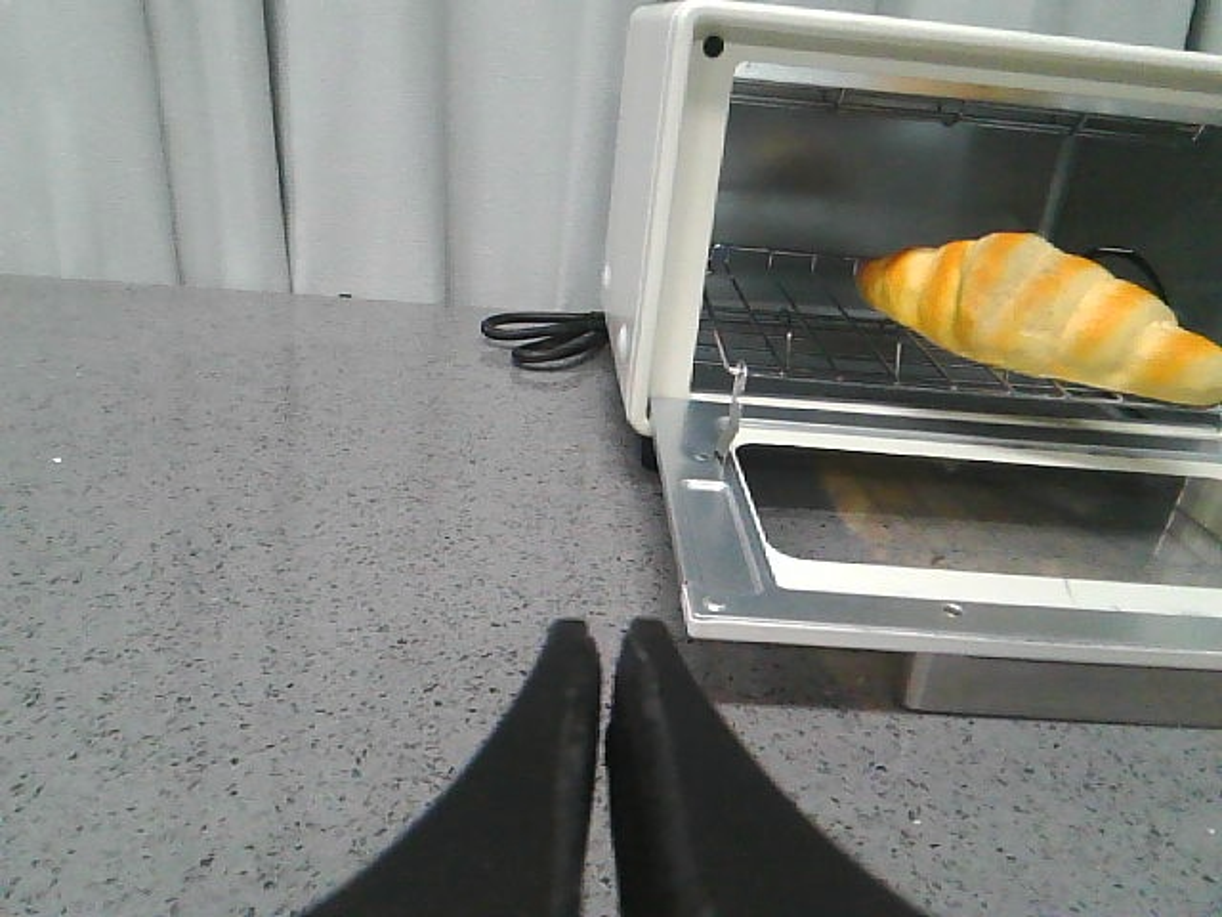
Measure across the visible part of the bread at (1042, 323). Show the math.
Physical size ≈ 5.3 cm
Endpoints: (1030, 372), (1061, 250)
Apparent size = √((1061 − 1030)² + (372 − 250)²) = 126 px
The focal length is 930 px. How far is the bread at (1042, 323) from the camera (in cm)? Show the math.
Distance = focal length × physical size ÷ apparent size = 930 × 5.3 ÷ 126 = 39.1 cm
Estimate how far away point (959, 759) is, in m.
0.280
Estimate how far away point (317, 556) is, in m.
0.349
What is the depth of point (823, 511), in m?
0.418
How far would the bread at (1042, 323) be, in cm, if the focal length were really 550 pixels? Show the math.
Distance = focal length × physical size ÷ apparent size = 550 × 5.3 ÷ 126 = 23.1 cm
